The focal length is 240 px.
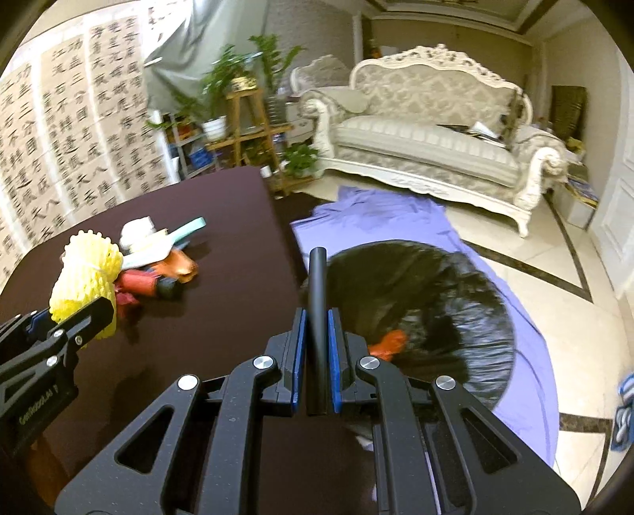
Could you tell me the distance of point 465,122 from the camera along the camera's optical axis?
1460 millimetres

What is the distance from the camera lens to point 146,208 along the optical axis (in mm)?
351

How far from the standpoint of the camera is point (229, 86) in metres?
1.131

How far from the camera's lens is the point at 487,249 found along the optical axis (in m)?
1.138

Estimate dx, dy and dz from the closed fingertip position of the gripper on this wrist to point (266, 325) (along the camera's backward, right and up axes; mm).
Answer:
(-45, -40, -14)

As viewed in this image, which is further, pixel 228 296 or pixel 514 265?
pixel 514 265

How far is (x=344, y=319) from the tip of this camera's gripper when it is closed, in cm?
24.7

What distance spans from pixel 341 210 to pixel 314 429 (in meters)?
1.408

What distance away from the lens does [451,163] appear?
1.226 m

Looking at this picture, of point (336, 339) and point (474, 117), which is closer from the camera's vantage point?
point (336, 339)

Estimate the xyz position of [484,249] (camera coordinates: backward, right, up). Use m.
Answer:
(-1.140, 0.925, 0.041)

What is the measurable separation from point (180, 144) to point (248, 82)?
22.54 inches

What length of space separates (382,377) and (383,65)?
94.63 inches

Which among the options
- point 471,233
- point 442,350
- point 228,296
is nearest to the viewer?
point 228,296

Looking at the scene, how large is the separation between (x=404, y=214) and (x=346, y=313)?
1.182 m

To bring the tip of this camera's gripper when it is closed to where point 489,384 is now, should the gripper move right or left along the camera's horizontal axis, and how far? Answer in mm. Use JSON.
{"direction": "right", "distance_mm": 179}

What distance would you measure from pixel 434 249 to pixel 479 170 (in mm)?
1226

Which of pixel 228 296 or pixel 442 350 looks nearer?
pixel 228 296

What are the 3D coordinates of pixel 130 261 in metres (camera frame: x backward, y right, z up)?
(-0.200, -0.195, -0.004)

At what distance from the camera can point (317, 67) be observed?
2679 millimetres

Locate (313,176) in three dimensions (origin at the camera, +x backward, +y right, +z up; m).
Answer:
(-1.707, -0.037, 0.586)

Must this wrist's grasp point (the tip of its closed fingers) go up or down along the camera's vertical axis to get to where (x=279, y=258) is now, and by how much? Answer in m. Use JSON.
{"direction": "up", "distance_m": 0.035}

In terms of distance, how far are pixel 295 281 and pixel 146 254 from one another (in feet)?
0.508

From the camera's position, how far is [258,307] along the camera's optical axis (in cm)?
18.8

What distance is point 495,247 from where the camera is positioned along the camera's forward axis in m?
1.146

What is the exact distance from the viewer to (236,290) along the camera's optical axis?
0.661ft

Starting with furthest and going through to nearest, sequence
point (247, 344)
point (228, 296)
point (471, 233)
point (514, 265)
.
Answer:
point (471, 233)
point (514, 265)
point (228, 296)
point (247, 344)
